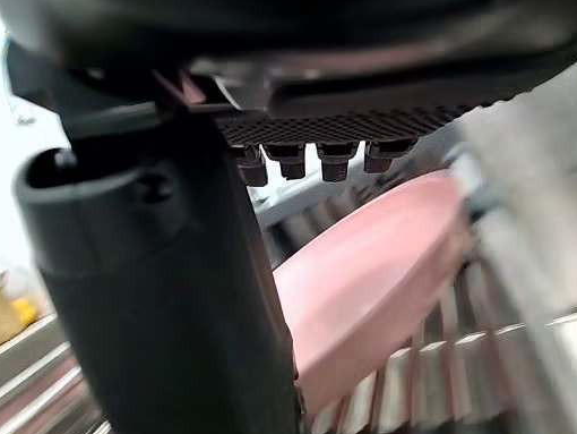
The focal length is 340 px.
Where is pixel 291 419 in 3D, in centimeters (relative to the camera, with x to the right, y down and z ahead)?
(0.1, 4.5, 7.3)

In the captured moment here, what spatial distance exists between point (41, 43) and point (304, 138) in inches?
2.02

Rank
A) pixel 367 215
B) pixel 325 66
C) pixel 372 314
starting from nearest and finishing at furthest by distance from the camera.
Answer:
pixel 325 66 → pixel 372 314 → pixel 367 215

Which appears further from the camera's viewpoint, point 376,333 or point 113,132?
point 376,333

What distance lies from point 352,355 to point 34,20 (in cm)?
10.8

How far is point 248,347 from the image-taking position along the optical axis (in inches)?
2.42

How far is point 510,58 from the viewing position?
0.160 ft

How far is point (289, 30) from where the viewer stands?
0.145ft

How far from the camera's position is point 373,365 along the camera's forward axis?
0.11 m

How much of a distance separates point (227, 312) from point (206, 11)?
1.71 inches

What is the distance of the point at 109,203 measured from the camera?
48mm

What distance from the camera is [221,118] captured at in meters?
0.07

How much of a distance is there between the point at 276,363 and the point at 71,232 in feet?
0.14

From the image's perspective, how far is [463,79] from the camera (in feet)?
0.17

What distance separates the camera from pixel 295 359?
97mm

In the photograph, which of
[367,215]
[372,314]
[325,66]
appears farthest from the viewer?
[367,215]

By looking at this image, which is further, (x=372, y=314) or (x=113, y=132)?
(x=372, y=314)

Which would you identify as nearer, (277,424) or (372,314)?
(277,424)

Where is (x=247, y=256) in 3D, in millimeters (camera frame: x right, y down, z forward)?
(-8, 7, 63)

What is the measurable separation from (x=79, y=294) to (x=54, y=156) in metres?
0.02

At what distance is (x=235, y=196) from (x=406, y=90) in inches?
1.32

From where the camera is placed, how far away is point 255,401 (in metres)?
0.06

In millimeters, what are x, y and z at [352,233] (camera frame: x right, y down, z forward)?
(50, 14, 265)
